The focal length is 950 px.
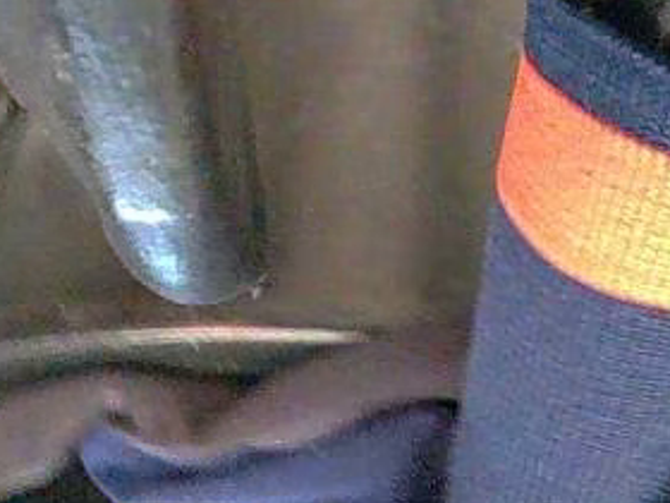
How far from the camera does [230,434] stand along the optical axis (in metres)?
0.111

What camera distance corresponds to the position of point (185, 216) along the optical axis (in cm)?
8.7

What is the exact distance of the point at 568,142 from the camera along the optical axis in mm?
61

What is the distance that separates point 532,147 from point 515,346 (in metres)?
0.017

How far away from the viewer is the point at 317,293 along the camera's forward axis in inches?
4.41

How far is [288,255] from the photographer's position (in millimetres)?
120

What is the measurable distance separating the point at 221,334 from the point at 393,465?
2.6 cm

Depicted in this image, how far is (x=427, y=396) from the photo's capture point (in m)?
0.101

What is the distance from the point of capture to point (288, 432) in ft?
0.354

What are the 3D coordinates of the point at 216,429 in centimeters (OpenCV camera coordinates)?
(-1.4, 2.1, 11.2)

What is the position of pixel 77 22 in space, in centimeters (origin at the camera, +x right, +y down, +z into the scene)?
(-1.6, -1.4, 6.4)

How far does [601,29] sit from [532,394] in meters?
0.030

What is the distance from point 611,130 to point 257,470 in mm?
72

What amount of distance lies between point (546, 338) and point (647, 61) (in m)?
0.022

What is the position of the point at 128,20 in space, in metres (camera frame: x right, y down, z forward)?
(-0.013, -0.015, 0.064)

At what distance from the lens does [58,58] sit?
0.219 ft

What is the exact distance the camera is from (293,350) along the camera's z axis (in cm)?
10.9

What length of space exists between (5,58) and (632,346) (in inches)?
1.89
